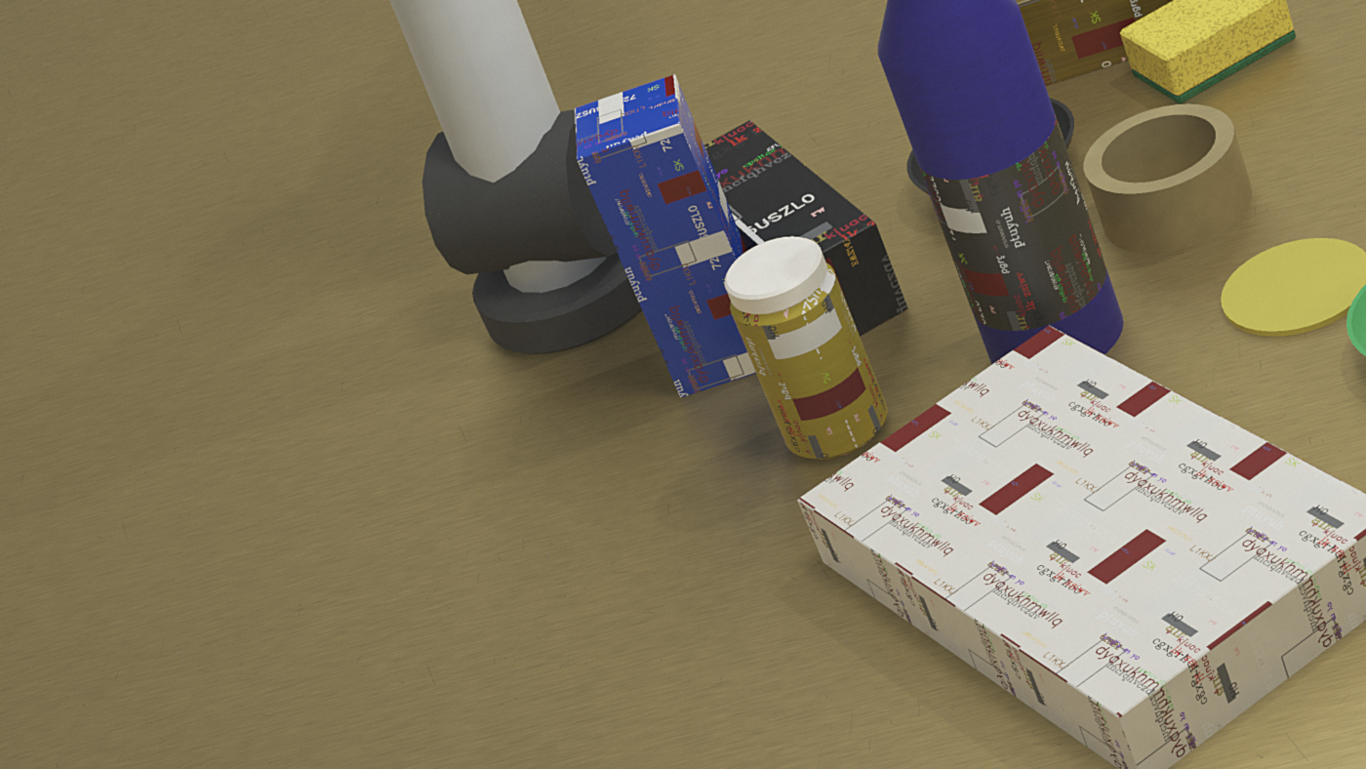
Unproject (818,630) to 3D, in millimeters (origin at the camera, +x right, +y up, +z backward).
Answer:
(79, -144, -1881)

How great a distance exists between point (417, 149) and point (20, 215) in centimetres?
38.2

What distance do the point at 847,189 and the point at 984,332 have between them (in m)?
0.291

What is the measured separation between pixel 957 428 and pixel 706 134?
0.564 metres

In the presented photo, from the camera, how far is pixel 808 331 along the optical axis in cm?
195.5

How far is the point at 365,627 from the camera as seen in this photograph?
6.708 ft

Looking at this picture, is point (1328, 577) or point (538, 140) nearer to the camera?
point (1328, 577)

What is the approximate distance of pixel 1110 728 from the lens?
5.486 ft

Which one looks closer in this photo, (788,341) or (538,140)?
(788,341)

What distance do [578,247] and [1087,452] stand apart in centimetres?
47.8

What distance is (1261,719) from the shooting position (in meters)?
1.690

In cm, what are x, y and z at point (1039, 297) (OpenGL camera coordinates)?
(21.8, 5.3, -196.6)

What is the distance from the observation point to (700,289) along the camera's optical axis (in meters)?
2.083

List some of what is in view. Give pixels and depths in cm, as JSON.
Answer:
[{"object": "coaster", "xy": [1295, 287], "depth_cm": 198.2}]

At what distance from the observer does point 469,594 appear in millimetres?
2033

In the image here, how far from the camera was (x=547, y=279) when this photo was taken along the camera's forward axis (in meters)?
2.225

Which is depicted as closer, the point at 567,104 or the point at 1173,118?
the point at 1173,118

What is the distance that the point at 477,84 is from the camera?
2.146 meters
